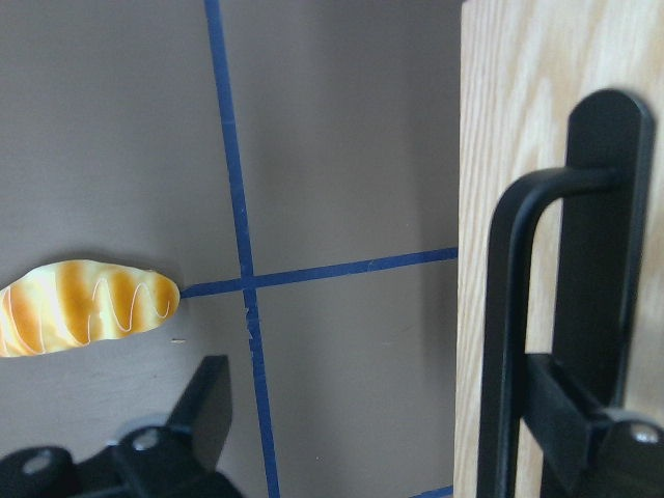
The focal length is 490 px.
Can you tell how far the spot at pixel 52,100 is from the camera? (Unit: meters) about 0.32 m
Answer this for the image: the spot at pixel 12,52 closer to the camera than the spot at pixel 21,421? yep
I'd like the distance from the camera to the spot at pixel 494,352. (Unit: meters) about 0.14 m
